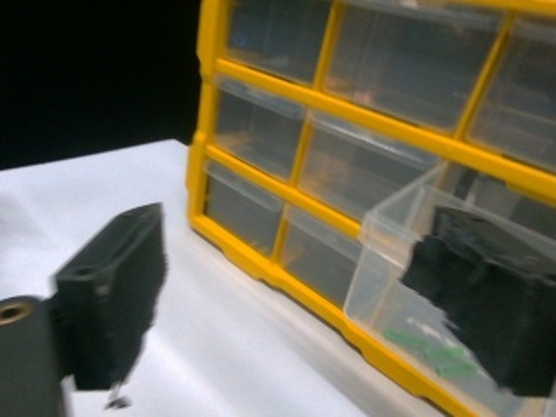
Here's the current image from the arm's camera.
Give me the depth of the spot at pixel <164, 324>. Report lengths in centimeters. 34.9
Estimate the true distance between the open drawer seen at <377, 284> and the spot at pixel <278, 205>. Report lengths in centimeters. 17.9
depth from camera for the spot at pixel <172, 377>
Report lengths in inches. 12.0
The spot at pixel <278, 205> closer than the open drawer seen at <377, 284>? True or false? False
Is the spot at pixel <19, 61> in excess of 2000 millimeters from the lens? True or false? False
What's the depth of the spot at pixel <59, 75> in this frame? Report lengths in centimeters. 82.1
